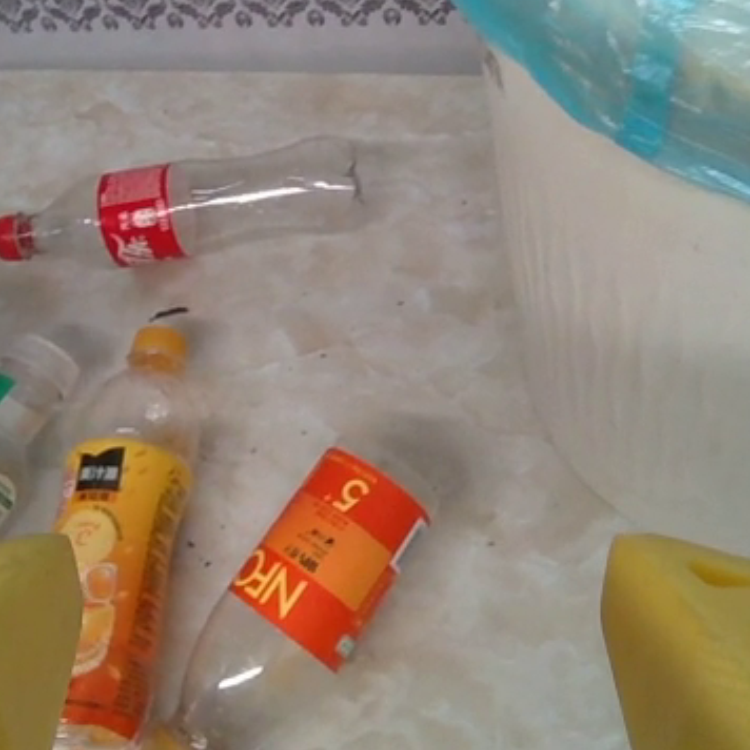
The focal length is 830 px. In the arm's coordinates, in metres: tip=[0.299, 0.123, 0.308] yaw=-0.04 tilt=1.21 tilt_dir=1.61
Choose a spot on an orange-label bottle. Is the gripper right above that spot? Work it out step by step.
Orange-label bottle: at (325, 563)
Where the gripper would land: below the image
Gap right in the image: about -0.050 m
Gap up in the image: about 0.102 m
Image right, in the arm's axes = (cos(yaw), sin(yaw)) = (cos(-0.04), sin(-0.04)) = (0.999, -0.040)
Image up, in the arm's axes = (-sin(yaw), cos(yaw)) = (0.040, 0.999)
Move = gap right * image right + gap up * image up = -0.050 * (0.999, -0.040) + 0.102 * (0.040, 0.999) = (-0.046, 0.104) m
Goal = tip + move = (0.299, 0.123) + (-0.046, 0.104) = (0.253, 0.227) m
Length of the move = sqrt((-0.046)^2 + 0.104^2) = 0.114 m
Lined up (within 0.02 m)? 0.114 >= 0.02, so no
